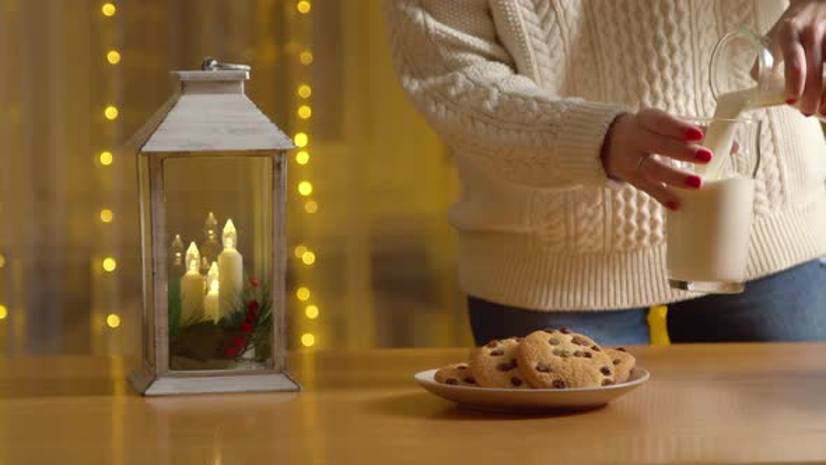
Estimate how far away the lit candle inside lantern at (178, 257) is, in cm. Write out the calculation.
Edge pixels: (178, 233), (176, 276)
True size: about 3.9 cm
Apparent size = sqrt((178 - 176)^2 + (276 - 233)^2) = 43 px
Focal length: about 2140 px
Depth = focal length * true size / apparent size = 2140 * 3.9 / 43 = 194.1 cm
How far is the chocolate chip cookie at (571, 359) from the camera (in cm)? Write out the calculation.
Edge pixels: (516, 364), (611, 360)
True size: about 8.1 cm
Apparent size = sqrt((611 - 516)^2 + (364 - 360)^2) = 95 px
Depth = focal length * true size / apparent size = 2140 * 8.1 / 95 = 182.5 cm
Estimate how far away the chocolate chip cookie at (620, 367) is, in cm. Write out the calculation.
Edge pixels: (616, 347), (626, 381)
True size: about 3.1 cm
Apparent size = sqrt((626 - 616)^2 + (381 - 347)^2) = 35 px
Depth = focal length * true size / apparent size = 2140 * 3.1 / 35 = 189.5 cm
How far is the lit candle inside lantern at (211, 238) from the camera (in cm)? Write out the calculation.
Edge pixels: (208, 211), (208, 269)
True size: about 5.3 cm
Apparent size = 269 - 211 = 58 px
Depth = focal length * true size / apparent size = 2140 * 5.3 / 58 = 195.6 cm
